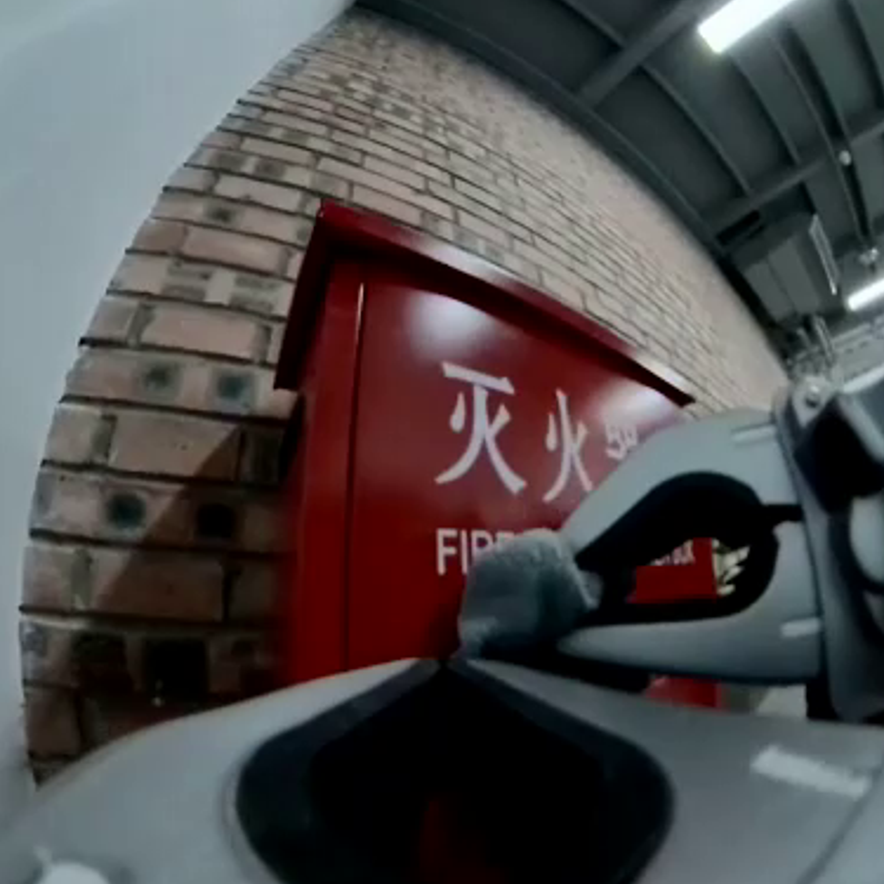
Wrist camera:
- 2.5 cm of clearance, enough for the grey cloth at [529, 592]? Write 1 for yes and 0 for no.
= 0
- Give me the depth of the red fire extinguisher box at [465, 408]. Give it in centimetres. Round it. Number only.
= 16
